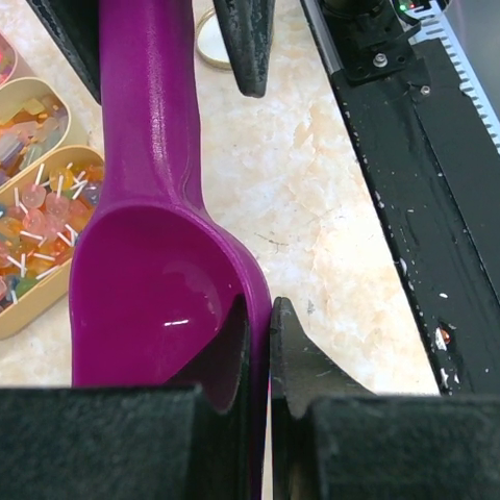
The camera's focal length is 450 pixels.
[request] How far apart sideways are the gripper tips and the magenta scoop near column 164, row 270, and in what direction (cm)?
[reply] left 3.1
